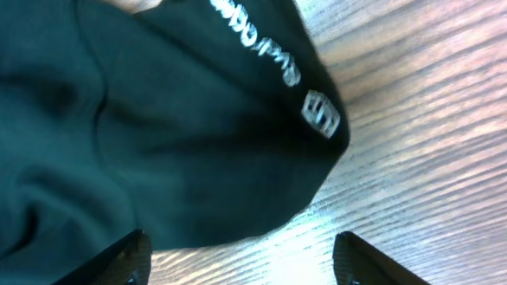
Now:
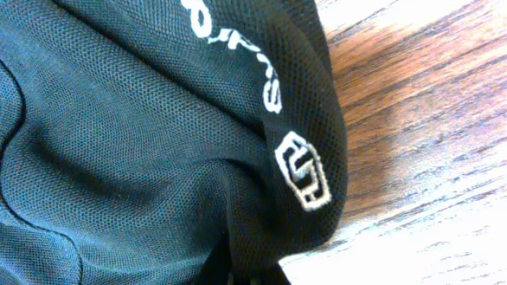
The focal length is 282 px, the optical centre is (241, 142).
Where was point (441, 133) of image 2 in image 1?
[353, 153]
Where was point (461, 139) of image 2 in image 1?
[362, 157]
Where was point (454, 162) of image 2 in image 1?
[359, 168]
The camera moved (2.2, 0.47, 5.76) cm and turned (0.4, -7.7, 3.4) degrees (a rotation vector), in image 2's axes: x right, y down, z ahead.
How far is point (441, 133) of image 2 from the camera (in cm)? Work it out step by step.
Same point in image 1: (353, 153)
Lens distortion: small
With the camera's turn undone = (353, 153) rotated by (-0.4, 7.7, -3.4) degrees = (400, 147)
Shift in x = 400 - 441 = -41 px
Pixels from centre = 400 - 241 = 159 px
Depth = (focal length · move right - pixels from centre · move ahead) / shift = (282 · 2.2 - 159 · 5.76) / (-41) = (620.4 - 915.84) / (-41) = -295.44 / (-41) = 7.2 cm
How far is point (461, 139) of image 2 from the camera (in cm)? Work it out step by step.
Same point in image 1: (362, 157)
Lens distortion: small
With the camera's turn undone = (362, 157) rotated by (-0.4, 7.7, -3.4) degrees = (411, 151)
Shift in x = 411 - 461 = -50 px
Pixels from centre = 411 - 241 = 170 px
Depth = (focal length · move right - pixels from centre · move ahead) / shift = (282 · 2.2 - 170 · 5.76) / (-50) = (620.4 - 979.2) / (-50) = -358.8 / (-50) = 7.2 cm
